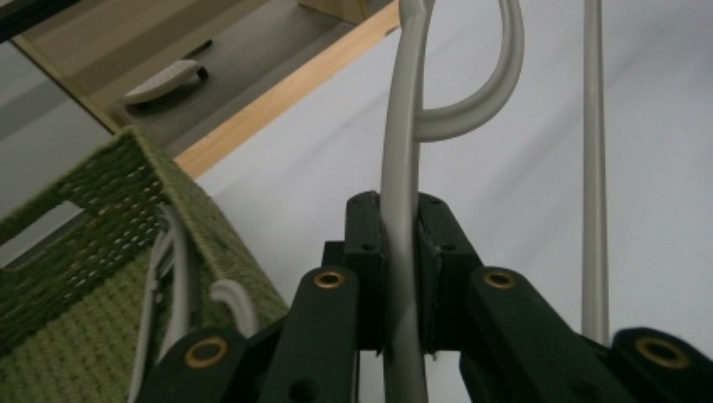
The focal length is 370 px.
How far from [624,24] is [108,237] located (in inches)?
23.76

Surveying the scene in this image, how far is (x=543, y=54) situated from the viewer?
416mm

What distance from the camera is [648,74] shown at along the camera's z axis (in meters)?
0.361

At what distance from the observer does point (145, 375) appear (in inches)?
11.90

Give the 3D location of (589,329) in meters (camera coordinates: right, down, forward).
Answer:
(0.157, 0.087, 0.245)

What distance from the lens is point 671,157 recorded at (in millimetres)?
304

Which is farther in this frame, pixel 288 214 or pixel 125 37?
pixel 125 37

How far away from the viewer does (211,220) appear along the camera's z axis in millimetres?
298

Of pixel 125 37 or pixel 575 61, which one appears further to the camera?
pixel 125 37

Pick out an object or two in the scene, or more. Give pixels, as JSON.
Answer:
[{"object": "hanger", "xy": [401, 209]}]

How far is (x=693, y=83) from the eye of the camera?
341 mm

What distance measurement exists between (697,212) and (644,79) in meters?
0.157

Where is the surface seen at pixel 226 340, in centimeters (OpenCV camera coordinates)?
(-2.2, 2.3, 6.0)

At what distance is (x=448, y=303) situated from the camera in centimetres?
8.0

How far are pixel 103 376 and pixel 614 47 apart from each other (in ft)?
1.966

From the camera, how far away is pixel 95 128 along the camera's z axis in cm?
122.7

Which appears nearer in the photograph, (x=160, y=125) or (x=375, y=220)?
(x=375, y=220)

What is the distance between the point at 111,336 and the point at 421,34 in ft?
1.227
